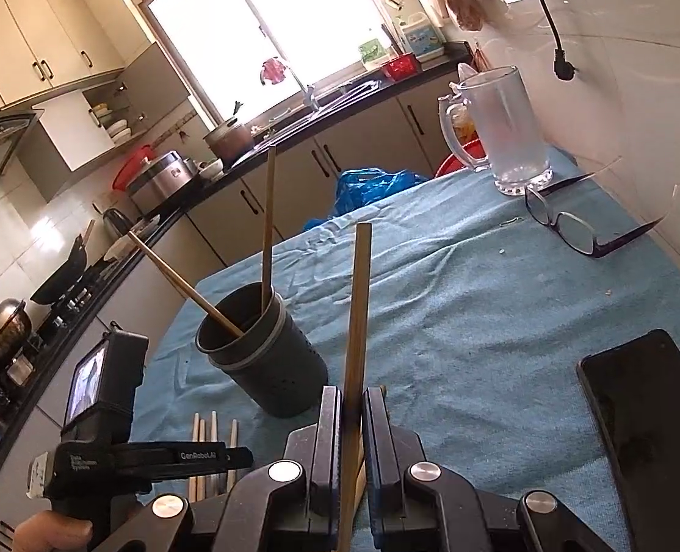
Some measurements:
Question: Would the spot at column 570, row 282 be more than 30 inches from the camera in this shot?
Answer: No.

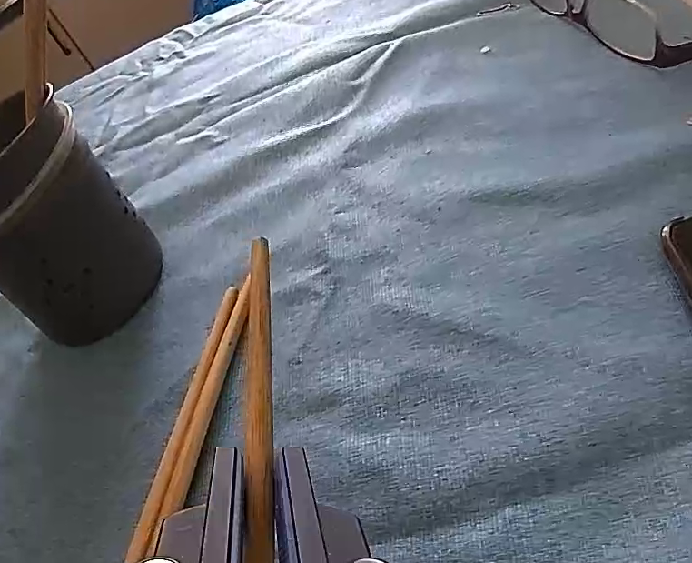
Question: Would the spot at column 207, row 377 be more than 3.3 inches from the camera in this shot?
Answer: Yes.

